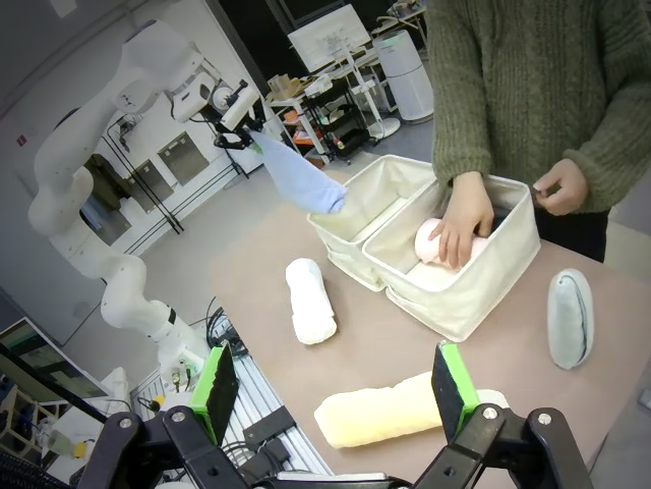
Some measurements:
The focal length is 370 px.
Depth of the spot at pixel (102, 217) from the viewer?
about 3620 millimetres
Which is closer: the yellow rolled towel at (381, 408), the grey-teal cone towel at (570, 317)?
the grey-teal cone towel
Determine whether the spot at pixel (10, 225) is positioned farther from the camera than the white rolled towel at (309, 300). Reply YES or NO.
YES
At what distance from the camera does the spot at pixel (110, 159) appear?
about 3613 millimetres
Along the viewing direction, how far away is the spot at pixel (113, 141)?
about 3566 millimetres
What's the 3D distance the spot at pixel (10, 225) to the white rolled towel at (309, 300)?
about 4233 millimetres
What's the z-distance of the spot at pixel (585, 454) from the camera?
about 366 millimetres
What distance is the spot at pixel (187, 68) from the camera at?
about 540 millimetres
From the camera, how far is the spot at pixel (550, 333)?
about 473 millimetres
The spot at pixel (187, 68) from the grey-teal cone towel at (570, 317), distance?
about 689 millimetres
